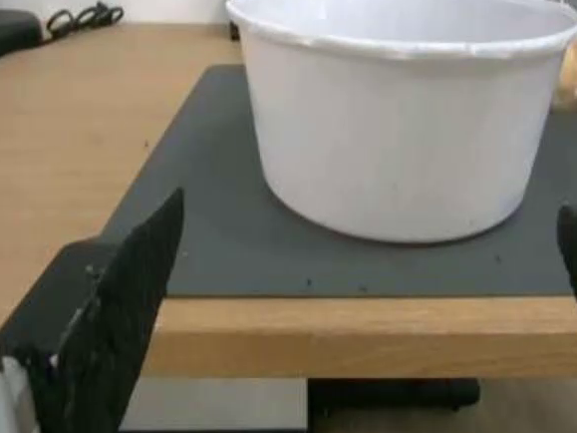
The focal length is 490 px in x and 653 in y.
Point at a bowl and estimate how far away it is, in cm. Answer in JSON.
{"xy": [404, 103], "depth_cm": 24.5}
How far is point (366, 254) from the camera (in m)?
0.28
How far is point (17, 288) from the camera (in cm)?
26.2
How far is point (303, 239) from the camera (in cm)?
29.6
